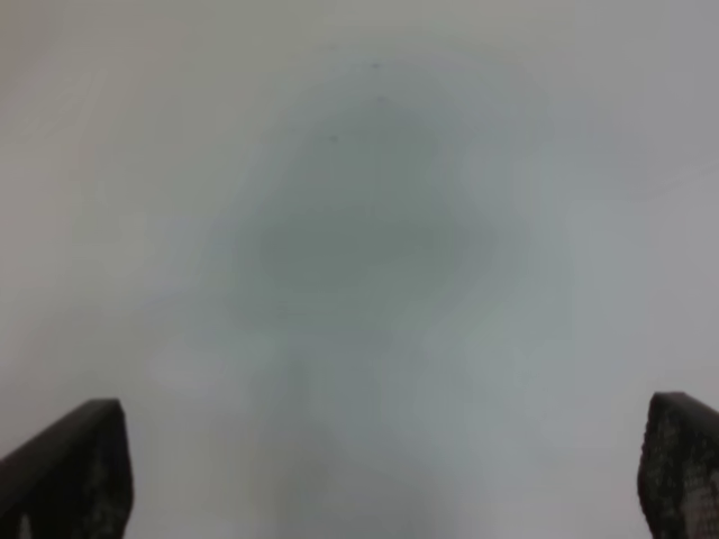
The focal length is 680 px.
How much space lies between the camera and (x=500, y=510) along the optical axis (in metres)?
0.328

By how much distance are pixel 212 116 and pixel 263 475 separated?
238 mm

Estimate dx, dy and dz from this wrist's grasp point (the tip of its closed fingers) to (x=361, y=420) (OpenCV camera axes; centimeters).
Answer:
(-0.3, 4.6, 22.8)

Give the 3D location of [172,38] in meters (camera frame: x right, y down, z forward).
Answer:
(-0.133, -0.163, 0.486)

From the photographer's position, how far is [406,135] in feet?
1.462

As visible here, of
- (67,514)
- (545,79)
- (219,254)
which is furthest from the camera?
(545,79)

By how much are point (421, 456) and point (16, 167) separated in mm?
300

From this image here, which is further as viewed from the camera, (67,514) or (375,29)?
(375,29)

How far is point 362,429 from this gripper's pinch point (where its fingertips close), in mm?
231

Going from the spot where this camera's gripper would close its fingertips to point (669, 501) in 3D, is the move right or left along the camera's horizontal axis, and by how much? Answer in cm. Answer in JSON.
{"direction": "right", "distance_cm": 5.1}

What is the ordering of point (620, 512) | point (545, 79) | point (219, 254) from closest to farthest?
point (620, 512), point (219, 254), point (545, 79)

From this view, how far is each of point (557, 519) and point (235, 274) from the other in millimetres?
211

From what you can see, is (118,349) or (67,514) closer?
(67,514)

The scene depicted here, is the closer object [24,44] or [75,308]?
[75,308]

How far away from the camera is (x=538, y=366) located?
14.37 inches

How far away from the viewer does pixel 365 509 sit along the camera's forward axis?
327mm

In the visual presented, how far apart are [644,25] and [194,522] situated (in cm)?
44.9

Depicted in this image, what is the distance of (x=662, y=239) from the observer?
0.408m

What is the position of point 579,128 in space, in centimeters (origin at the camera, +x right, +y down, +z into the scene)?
(14.2, -9.3, 45.1)

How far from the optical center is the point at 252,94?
1.513 ft

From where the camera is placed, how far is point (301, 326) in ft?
1.228

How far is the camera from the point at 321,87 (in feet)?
1.529

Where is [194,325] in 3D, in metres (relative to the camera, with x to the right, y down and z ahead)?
(-0.091, 0.030, 0.374)

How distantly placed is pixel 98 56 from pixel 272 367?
26.5cm

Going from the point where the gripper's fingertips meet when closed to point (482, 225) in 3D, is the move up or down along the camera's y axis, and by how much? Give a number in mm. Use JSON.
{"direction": "up", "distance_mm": 57}

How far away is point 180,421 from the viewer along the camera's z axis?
346mm

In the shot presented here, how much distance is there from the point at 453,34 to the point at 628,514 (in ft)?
1.103
